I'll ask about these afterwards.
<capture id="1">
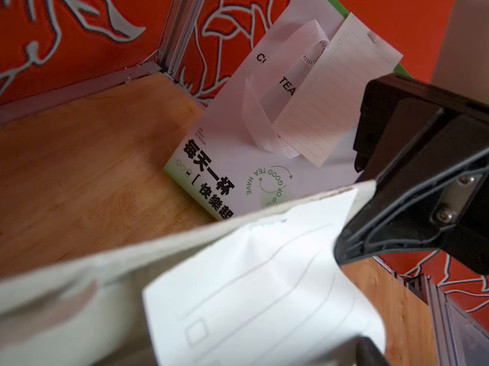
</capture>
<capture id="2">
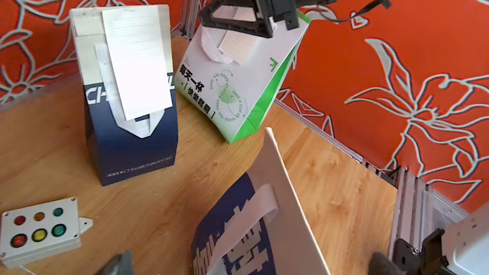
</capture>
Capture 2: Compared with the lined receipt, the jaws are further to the right in the image.
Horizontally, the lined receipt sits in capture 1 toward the right.
